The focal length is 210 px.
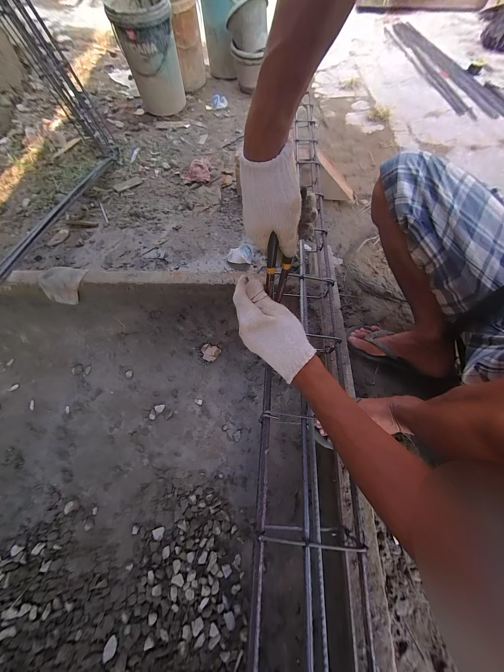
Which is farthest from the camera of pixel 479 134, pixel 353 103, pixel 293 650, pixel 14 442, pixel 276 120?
pixel 353 103

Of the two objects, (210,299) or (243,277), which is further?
(210,299)

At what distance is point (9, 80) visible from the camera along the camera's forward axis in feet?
3.811

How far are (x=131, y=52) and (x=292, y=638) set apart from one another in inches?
82.87

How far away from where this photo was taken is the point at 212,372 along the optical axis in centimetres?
72.8

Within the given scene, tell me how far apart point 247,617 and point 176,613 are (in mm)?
162

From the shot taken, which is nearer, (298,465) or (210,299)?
(298,465)

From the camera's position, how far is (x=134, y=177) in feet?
3.285

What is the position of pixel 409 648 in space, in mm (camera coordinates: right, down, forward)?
(294, 583, 400)

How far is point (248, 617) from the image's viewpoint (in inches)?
19.08

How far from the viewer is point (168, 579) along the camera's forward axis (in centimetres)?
51.5

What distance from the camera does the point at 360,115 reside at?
1.148 metres

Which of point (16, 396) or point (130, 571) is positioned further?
point (16, 396)

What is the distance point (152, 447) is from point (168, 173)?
116.3 centimetres

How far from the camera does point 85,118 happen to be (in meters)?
1.099

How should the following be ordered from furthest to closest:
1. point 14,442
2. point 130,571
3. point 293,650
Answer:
point 14,442 → point 130,571 → point 293,650

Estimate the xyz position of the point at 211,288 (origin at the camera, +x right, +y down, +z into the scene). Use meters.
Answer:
(-0.119, -0.138, 0.630)

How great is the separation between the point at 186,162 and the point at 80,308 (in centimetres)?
87.2

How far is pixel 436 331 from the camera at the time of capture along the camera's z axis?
1.695 feet

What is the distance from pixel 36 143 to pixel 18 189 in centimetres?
33.5

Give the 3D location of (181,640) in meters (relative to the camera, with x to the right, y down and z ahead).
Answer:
(-0.155, 0.669, 0.472)

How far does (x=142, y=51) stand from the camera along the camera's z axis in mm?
991

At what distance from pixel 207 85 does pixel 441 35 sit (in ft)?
5.767
